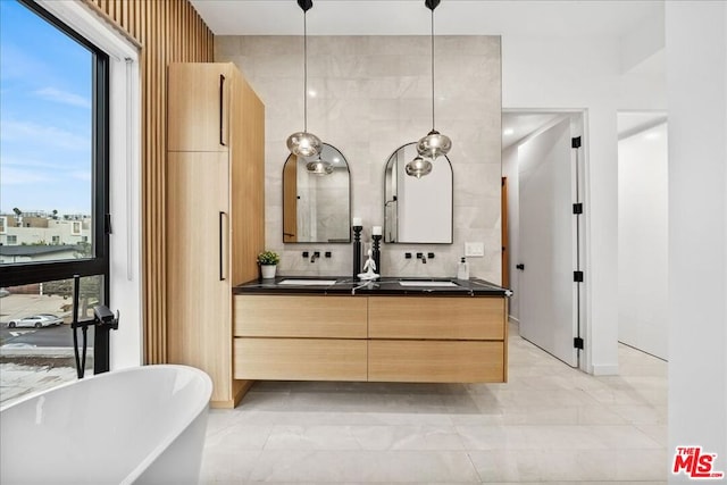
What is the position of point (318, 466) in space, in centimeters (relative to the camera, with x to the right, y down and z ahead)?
(-23, 114, 181)

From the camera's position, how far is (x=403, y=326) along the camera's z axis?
2.34m

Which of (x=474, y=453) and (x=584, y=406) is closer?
(x=474, y=453)

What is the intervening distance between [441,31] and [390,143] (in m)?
1.03

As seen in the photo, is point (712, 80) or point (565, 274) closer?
point (712, 80)

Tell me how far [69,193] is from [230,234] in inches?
33.3

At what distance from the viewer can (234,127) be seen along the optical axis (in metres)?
2.38

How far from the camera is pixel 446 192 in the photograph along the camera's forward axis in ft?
9.98

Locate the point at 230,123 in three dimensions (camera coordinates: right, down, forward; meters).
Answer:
(-0.88, -0.79, 2.34)

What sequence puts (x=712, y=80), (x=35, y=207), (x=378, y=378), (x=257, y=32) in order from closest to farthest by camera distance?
(x=712, y=80) < (x=35, y=207) < (x=378, y=378) < (x=257, y=32)

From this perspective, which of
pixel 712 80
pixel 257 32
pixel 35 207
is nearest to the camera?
pixel 712 80

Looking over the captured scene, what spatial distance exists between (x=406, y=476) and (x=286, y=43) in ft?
10.8

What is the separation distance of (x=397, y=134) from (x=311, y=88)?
84 centimetres

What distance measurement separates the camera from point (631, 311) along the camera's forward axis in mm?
3965

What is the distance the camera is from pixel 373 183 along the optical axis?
3072 mm

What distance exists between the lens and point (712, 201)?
2.99 ft

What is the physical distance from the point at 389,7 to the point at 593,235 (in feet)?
8.26

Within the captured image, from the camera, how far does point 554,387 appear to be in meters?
2.78

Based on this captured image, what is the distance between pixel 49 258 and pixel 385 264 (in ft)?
7.18

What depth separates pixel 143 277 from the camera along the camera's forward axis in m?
2.20

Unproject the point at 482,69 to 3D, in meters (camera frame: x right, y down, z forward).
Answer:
(1.02, -1.48, 3.05)

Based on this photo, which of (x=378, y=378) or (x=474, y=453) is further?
(x=378, y=378)

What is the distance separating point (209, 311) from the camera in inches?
92.7
